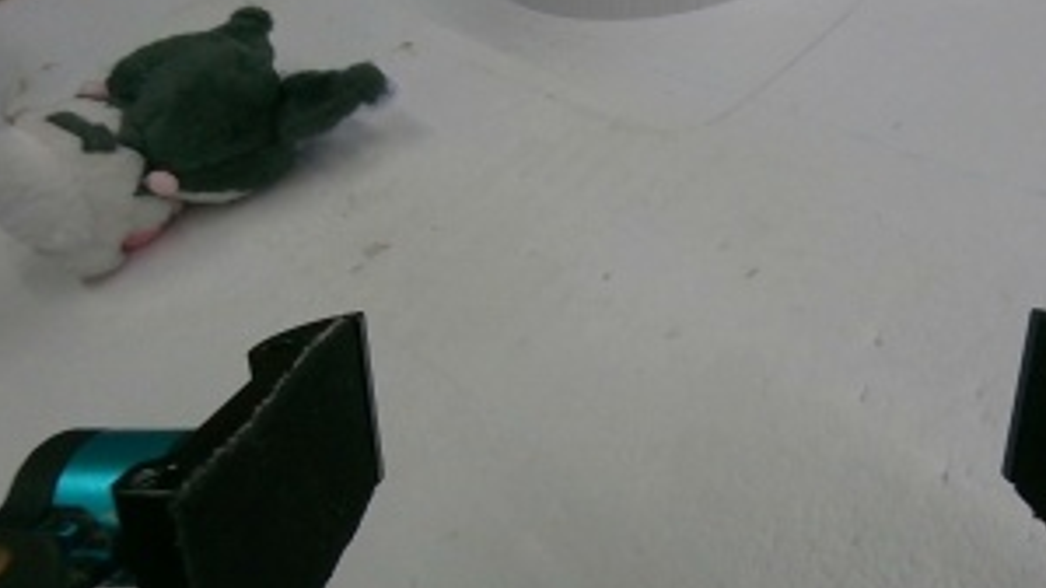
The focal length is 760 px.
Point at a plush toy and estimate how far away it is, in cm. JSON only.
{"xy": [57, 173], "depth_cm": 23.7}
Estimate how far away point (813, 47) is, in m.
0.308
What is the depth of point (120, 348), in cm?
24.1
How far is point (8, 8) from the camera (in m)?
0.475
